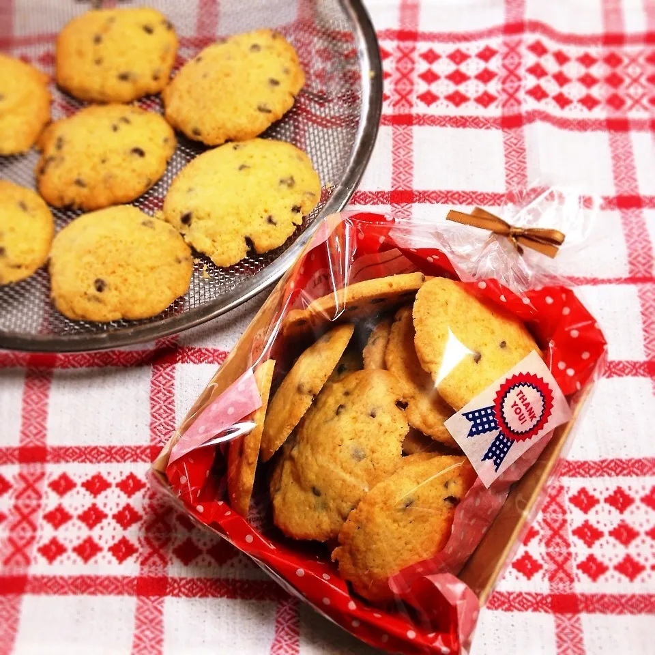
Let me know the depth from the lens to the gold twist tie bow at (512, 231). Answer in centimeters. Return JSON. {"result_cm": 43.1}
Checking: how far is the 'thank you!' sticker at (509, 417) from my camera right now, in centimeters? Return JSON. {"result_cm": 37.6}
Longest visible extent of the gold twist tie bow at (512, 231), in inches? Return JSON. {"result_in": 1.9}
